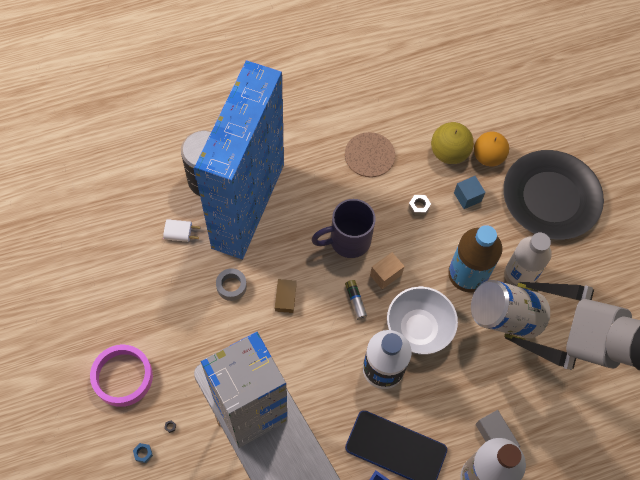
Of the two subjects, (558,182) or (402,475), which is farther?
(558,182)

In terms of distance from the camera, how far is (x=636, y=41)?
1696 mm

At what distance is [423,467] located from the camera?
1347 millimetres

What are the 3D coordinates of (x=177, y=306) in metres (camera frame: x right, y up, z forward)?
(-0.234, -0.109, 1.451)

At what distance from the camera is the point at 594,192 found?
1.544 m

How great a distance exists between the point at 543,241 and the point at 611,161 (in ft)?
1.036

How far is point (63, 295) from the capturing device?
1.454 m

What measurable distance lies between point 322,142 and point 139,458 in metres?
0.628

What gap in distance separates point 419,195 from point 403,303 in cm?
20.2

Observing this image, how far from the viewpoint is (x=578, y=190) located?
1555mm

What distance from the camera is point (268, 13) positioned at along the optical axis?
1700 millimetres

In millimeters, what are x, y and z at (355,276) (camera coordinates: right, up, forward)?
(59, -61, 1481)

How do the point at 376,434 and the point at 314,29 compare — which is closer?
the point at 376,434

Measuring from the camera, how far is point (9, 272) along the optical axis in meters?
1.468

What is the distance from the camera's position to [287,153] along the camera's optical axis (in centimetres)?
157.5

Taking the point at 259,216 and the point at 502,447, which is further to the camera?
the point at 259,216

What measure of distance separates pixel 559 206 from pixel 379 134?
34.1cm
